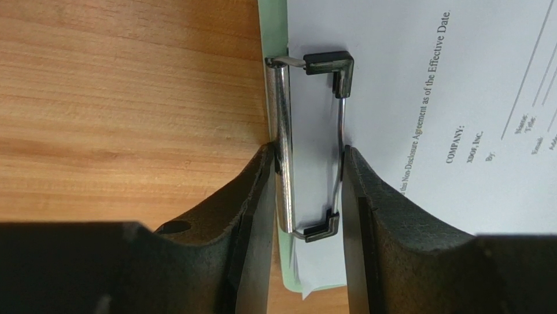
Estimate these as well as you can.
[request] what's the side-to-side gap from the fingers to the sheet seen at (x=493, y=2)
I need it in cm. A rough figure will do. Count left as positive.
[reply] -6
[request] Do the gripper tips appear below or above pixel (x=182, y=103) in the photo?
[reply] below
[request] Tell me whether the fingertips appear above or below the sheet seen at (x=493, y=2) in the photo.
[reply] below
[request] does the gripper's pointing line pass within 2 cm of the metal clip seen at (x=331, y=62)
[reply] no
